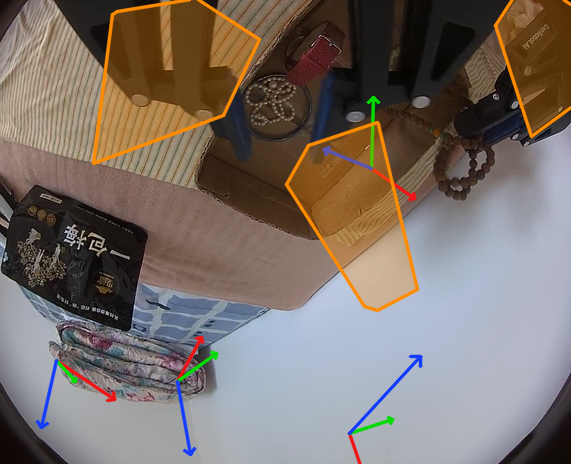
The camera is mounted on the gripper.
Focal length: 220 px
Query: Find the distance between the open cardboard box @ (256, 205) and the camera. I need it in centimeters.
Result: Approximately 22.0 cm
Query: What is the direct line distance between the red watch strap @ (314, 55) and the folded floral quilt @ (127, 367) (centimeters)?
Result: Approximately 109.8 cm
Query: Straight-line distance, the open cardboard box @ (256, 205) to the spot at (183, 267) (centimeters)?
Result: Approximately 23.1 cm
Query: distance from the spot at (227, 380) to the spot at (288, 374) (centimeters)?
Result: Approximately 39.4 cm
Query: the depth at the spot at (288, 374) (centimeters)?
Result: Approximately 50.3 cm
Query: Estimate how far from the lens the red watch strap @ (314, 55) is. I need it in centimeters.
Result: Approximately 11.4 cm
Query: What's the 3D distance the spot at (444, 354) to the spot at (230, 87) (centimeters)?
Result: Approximately 41.7 cm
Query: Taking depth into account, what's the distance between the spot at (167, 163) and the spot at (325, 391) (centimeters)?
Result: Approximately 52.6 cm
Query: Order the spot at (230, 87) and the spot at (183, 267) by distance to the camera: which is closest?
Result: The spot at (230, 87)
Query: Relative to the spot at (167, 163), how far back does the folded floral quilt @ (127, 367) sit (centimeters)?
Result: Approximately 40.2 cm
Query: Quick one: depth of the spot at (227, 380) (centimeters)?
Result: Approximately 72.4 cm
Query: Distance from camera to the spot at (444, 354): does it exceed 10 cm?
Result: Yes
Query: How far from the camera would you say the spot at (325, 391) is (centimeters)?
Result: Approximately 39.8 cm
